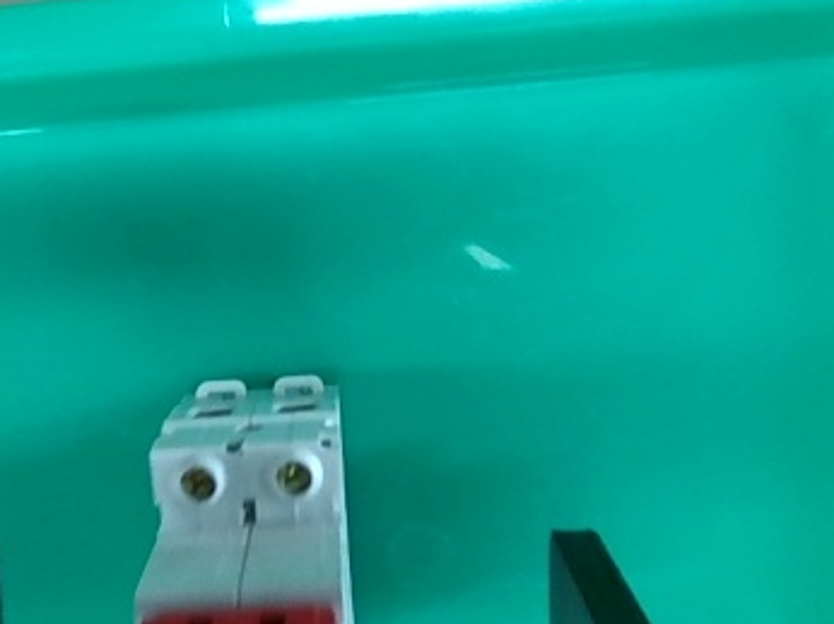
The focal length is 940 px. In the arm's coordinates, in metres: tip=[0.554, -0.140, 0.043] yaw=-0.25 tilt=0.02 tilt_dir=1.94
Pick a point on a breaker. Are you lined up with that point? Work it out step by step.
Breaker: pixel (247, 591)
Going straight down, the gripper lands at: (274, 550)
Offset right in the image ≈ -0.003 m
Offset up in the image ≈ -0.003 m
Image right, in the arm's axes = (cos(yaw), sin(yaw)) = (cos(-0.25), sin(-0.25)) = (0.969, -0.247)
Image up, in the arm's axes = (-sin(yaw), cos(yaw)) = (0.247, 0.969)
Move = offset right × image right + offset up × image up = -0.003 × (0.969, -0.247) + (-0.003) × (0.247, 0.969) = (-0.004, -0.002) m
Target = tip + move = (0.554, -0.140) + (-0.004, -0.002) = (0.550, -0.142) m
Length of the move = √((-0.004)² + (-0.002)²) = 0.004 m
Lined up (within 0.02 m)? 0.004 < 0.02, so yes
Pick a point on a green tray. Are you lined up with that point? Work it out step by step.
Green tray: pixel (644, 230)
Going straight down, the gripper lands at: (274, 550)
Offset right in the image ≈ 0.081 m
Offset up in the image ≈ 0.050 m
Image right, in the arm's axes = (cos(yaw), sin(yaw)) = (cos(-0.25), sin(-0.25)) = (0.969, -0.247)
Image up, in the arm's axes = (-sin(yaw), cos(yaw)) = (0.247, 0.969)
Move = offset right × image right + offset up × image up = 0.081 × (0.969, -0.247) + 0.050 × (0.247, 0.969) = (0.091, 0.028) m
Target = tip + move = (0.554, -0.140) + (0.091, 0.028) = (0.645, -0.112) m
Length of the move = √(0.091² + 0.028²) = 0.095 m
Lined up (within 0.02 m)? 0.095 ≥ 0.02, so no
